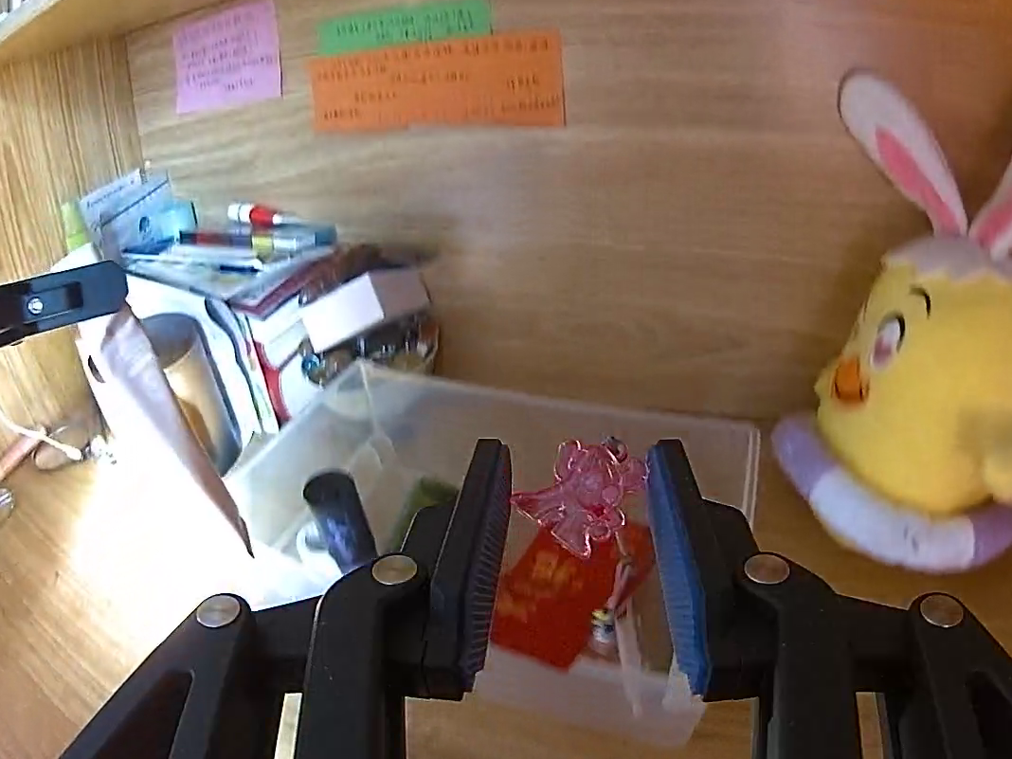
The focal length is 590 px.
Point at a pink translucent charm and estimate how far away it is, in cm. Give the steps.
Pixel: (589, 493)
Opposite edges: (555, 462), (624, 524)
Size in the image = sqrt((624 - 555)^2 + (524 - 462)^2) = 93 px
Actual size ≈ 2.2 cm
Depth = focal length * actual size / size in the image = 590 * 2.2 / 93 = 14.0 cm
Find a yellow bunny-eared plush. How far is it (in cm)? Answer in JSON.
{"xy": [935, 407], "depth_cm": 23.2}
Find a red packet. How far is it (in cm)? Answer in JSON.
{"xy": [556, 597], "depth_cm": 22.9}
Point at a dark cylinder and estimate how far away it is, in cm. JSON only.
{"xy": [338, 512], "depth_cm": 23.8}
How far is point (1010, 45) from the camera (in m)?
0.260
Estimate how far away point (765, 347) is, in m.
0.405
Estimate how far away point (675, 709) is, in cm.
18.6
